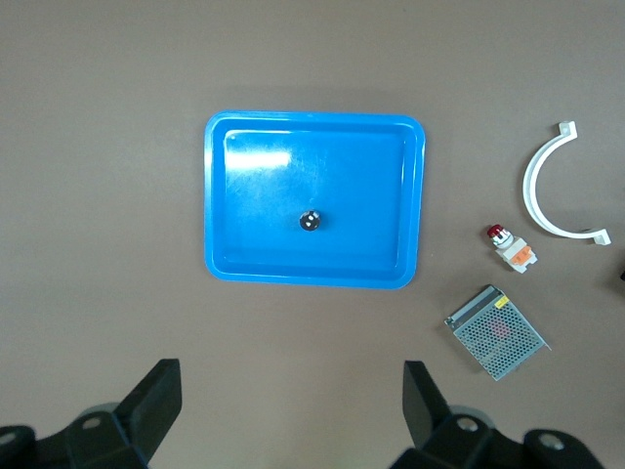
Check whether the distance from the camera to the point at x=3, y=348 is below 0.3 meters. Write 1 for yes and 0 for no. 0
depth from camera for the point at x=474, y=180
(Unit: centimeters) roughly 59.5 centimeters
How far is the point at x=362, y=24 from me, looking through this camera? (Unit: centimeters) roughly 56.9 centimeters
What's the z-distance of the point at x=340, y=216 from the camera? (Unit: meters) roughly 0.612 meters
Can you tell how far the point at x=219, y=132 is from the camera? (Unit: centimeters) roughly 58.5 centimeters
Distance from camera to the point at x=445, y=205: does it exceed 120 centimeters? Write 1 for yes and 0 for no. 0
